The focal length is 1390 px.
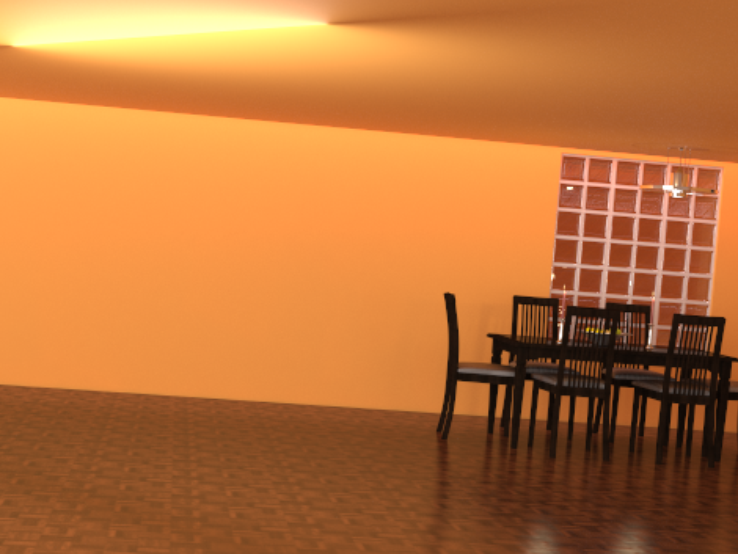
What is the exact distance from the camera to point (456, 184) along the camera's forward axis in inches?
348

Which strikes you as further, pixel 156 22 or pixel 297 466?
pixel 297 466

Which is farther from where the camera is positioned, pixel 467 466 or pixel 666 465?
pixel 666 465

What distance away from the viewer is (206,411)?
7986 millimetres

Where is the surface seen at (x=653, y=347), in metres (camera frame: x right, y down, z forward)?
(1.63, 0.41, 8.00)

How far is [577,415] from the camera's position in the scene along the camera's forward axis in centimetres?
899

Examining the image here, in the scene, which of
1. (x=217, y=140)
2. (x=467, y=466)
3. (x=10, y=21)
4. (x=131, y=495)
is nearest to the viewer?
(x=10, y=21)

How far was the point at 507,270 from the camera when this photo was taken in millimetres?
8894

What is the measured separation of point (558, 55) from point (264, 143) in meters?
4.16

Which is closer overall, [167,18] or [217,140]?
[167,18]

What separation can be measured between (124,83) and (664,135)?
9.05 ft

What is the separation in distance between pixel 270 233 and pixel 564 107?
2.88 m

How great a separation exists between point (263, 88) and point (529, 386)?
3.31m

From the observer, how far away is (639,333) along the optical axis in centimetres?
849

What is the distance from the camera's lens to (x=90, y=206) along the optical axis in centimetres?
853

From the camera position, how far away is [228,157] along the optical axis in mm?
8636

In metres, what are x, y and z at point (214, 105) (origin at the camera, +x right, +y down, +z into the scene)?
(-0.84, -0.92, 7.52)

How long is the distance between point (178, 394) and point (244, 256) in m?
0.95

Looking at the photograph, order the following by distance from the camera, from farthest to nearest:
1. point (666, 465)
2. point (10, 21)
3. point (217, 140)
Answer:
point (217, 140)
point (666, 465)
point (10, 21)

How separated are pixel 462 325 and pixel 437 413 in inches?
22.9

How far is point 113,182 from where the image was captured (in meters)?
8.54

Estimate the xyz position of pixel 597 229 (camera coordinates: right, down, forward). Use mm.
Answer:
(1467, -302, 8985)

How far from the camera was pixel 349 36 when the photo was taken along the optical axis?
4642 millimetres
